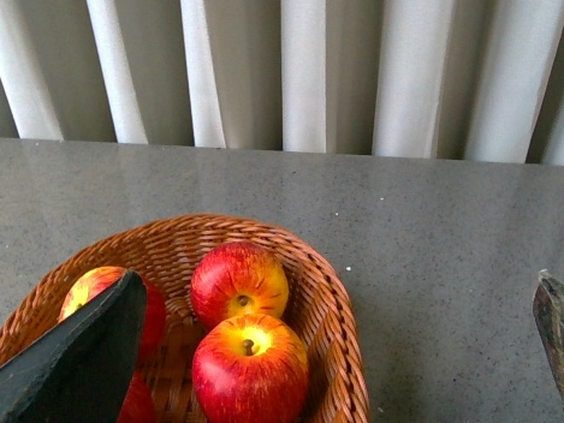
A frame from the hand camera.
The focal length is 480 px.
**Question:** Let me know the depth of the spot at (405, 131). No need to be exact.
**Answer:** Roughly 0.65 m from the viewpoint.

**Question:** If you measured straight from the spot at (374, 95) to the spot at (77, 381) with a ruler, what would you get? No need to be exact.
**Answer:** The distance is about 0.65 m.

**Question:** How far away does the spot at (374, 95) sit from the point where this was shot? No need to be exact.
**Answer:** 0.67 m from the camera.

**Question:** Let me check the distance from the spot at (474, 304) to the spot at (100, 4). No need to be exact.
**Answer:** 0.55 m

**Question:** Estimate, in the real 3D scene, the distance from the spot at (509, 150) to the spot at (433, 422). No need to be exact.
**Answer:** Roughly 0.44 m in a straight line.

**Question:** In this picture, how far from the camera is the spot at (433, 422)? No need to be exact.
**Answer:** It's roughly 0.34 m from the lens.

